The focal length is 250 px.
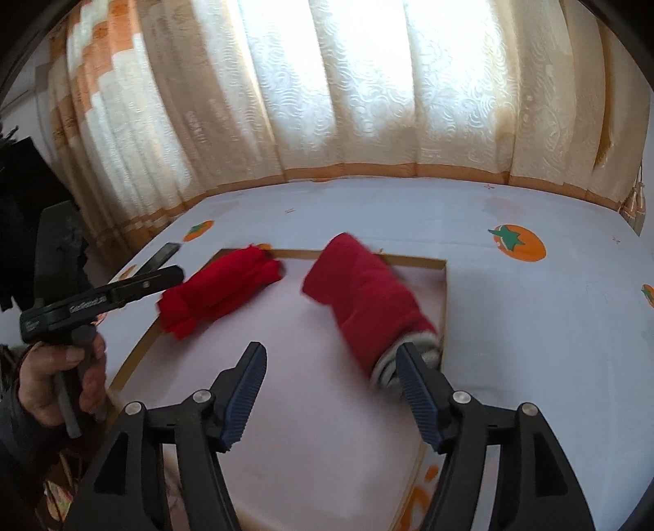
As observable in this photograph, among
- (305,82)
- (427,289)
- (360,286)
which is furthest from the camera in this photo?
(305,82)

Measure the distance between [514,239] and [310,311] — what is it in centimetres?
25.4

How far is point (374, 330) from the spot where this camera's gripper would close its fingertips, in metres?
0.036

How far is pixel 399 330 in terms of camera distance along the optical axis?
14.4 cm

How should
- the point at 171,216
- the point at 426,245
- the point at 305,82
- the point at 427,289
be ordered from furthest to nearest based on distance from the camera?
the point at 171,216 > the point at 305,82 > the point at 426,245 > the point at 427,289

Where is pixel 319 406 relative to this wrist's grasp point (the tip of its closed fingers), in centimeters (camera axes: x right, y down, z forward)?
(-0.9, 5.0, 3.0)

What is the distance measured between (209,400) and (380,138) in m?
0.467

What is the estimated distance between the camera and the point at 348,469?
12.2 cm

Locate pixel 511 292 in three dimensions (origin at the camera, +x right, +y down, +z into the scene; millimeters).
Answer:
(168, 9, 189)

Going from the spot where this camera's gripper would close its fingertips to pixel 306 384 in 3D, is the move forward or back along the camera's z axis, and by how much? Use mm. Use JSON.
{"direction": "forward", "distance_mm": 46}

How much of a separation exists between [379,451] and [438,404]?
92 millimetres

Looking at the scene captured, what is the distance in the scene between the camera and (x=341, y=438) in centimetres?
13.9

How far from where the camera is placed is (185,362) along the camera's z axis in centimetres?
21.2

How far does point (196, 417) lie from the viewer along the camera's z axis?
0.057 meters

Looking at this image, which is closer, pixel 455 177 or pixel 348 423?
pixel 348 423

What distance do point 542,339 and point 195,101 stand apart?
29.43 inches

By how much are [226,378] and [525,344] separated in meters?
0.201

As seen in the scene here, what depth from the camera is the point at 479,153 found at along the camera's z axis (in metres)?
0.337

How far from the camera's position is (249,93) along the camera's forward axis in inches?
15.30

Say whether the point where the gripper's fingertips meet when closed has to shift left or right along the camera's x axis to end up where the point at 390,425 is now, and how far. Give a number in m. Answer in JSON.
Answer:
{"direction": "right", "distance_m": 0.037}

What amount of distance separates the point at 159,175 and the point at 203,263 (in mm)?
533

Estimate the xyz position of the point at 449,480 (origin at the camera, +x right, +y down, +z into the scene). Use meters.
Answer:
(0.026, 0.044, 0.038)

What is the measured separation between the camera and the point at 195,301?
23.0cm

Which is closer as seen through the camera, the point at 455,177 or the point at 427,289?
the point at 427,289

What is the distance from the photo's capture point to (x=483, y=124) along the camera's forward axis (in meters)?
0.292

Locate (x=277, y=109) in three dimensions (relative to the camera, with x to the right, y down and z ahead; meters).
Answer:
(-0.105, -0.343, 0.400)

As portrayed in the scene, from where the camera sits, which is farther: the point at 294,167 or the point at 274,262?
the point at 294,167
